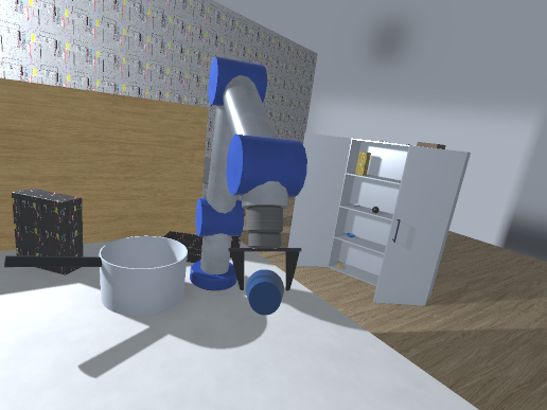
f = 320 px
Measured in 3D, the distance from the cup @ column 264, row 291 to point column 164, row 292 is thirty-three centimetres.
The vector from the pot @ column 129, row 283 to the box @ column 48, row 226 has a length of thirty-two centimetres.
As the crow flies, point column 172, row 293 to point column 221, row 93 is forty-six centimetres.
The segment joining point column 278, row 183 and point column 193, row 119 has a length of one hundred two centimetres.
